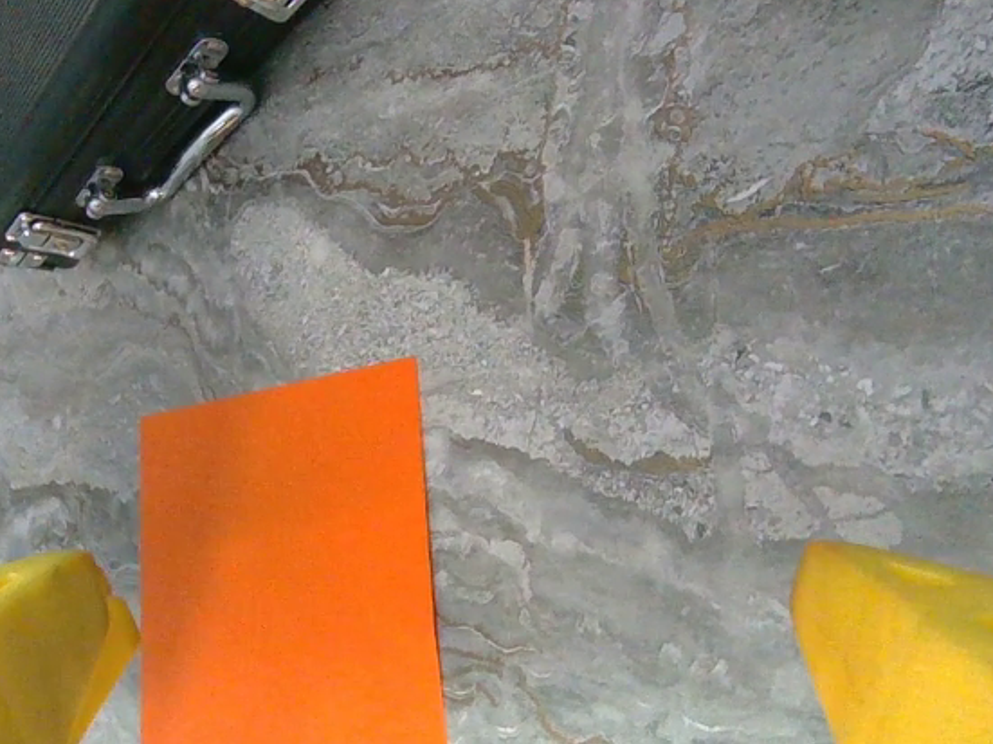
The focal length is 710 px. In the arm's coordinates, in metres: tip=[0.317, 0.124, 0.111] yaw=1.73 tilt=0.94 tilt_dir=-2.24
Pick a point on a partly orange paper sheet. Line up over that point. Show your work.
Partly orange paper sheet: pixel (285, 557)
Spot straight below the gripper: (730, 523)
Offset right in the image: about -0.170 m
Offset up in the image: about -0.020 m
Image right, in the arm's axes = (cos(yaw), sin(yaw)) = (cos(1.73), sin(1.73)) = (-0.159, 0.987)
Image up, in the arm's axes = (-sin(yaw), cos(yaw)) = (-0.987, -0.159)
Move = offset right * image right + offset up * image up = -0.170 * (-0.159, 0.987) + (-0.020) * (-0.987, -0.159) = (0.047, -0.165) m
New position = tip + move = (0.317, 0.124) + (0.047, -0.165) = (0.364, -0.041) m
Distance to move = sqrt(0.047^2 + (-0.165)^2) = 0.172 m
Already lined up (within 0.02 m)? 0.172 >= 0.02, so no
